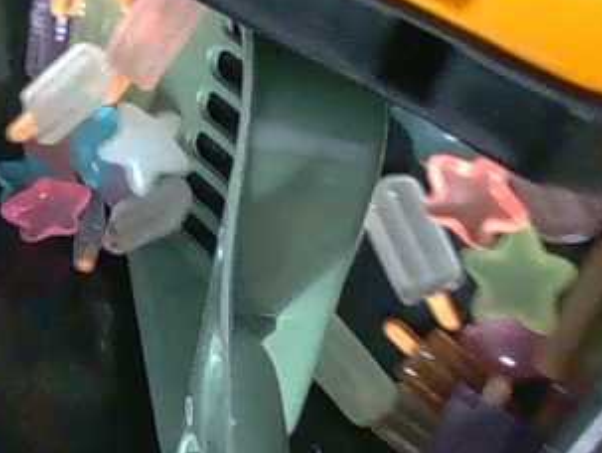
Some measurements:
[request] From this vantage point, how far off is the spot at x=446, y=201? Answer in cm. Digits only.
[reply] 15.8
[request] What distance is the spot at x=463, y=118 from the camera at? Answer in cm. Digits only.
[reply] 7.8
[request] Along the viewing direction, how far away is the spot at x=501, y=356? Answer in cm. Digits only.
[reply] 16.2
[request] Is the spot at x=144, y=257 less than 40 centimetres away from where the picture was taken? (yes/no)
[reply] yes
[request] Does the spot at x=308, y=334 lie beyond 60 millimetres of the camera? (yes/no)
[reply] yes
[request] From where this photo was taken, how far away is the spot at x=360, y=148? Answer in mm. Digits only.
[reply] 109
